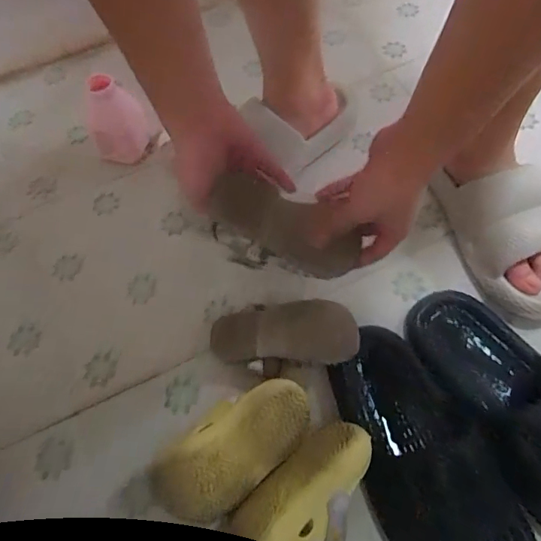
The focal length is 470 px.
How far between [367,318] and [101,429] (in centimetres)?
32.6

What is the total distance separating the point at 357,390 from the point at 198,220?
0.993 ft

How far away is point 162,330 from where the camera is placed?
568 mm

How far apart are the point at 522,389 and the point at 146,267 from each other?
0.456 metres

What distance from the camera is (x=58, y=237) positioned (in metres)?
0.633

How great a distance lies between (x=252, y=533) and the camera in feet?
1.337

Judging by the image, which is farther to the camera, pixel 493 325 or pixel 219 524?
pixel 493 325

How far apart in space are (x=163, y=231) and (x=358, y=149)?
302 millimetres

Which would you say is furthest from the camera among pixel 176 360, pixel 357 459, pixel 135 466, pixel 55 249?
pixel 55 249

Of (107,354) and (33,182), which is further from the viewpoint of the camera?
(33,182)

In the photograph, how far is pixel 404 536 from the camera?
1.482 ft

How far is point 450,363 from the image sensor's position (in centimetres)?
51.9

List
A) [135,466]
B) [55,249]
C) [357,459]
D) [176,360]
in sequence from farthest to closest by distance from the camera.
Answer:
[55,249] > [176,360] > [135,466] > [357,459]

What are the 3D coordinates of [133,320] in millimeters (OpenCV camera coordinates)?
(-165, 60, 572)

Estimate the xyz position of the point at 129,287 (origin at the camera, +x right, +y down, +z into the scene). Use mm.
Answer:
(-176, 21, 592)

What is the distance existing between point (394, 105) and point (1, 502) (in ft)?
2.362

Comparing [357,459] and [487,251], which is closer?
[357,459]

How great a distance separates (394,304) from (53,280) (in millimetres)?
428

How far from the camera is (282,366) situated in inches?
20.49

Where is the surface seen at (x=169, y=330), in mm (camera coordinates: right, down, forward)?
(-121, 72, 568)

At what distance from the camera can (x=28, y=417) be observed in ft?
1.741

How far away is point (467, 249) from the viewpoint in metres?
0.580

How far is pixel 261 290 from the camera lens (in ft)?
1.932
